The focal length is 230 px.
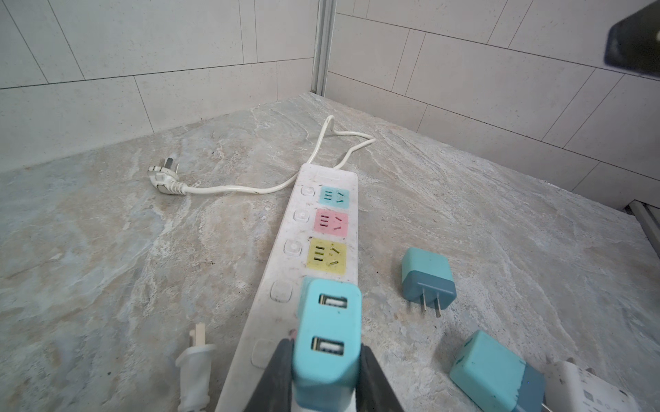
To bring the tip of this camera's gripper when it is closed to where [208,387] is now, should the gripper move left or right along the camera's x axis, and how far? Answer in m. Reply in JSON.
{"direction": "left", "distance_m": 0.072}

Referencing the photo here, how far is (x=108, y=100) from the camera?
13.33 inches

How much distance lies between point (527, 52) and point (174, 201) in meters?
0.632

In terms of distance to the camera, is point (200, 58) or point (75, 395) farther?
point (200, 58)

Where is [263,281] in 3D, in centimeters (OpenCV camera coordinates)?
(-4.5, 4.8, 18.0)

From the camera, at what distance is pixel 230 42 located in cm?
43.9

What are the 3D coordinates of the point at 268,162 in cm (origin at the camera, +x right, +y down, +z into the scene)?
(-8.1, -7.5, 35.4)

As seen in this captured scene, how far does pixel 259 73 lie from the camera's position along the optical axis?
20.32 inches

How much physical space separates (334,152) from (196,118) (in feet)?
0.912

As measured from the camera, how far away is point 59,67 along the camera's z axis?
290mm

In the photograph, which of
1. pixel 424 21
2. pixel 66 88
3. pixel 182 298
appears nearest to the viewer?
pixel 182 298

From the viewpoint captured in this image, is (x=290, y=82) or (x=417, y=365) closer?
(x=417, y=365)

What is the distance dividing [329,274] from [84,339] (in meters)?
0.177

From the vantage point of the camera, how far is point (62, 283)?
186 mm

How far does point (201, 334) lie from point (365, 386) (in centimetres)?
12.5

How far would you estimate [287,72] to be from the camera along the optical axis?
575 mm

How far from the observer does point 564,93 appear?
423 mm

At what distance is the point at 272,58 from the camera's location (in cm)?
52.7

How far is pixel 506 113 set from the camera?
48.1 centimetres

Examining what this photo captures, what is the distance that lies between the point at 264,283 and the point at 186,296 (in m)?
0.070

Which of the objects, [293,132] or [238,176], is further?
[293,132]

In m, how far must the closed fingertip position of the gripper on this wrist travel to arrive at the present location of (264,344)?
0.068

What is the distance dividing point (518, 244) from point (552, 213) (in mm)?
130

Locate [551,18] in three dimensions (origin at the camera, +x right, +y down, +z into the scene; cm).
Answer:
(39.2, -31.4, 39.3)

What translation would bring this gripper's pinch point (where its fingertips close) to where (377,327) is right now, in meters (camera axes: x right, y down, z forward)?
(0.048, 0.038, 0.100)

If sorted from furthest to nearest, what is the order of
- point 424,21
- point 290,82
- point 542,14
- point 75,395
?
1. point 290,82
2. point 424,21
3. point 542,14
4. point 75,395

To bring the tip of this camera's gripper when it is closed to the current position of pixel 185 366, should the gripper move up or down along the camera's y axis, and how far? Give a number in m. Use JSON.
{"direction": "down", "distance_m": 0.039}
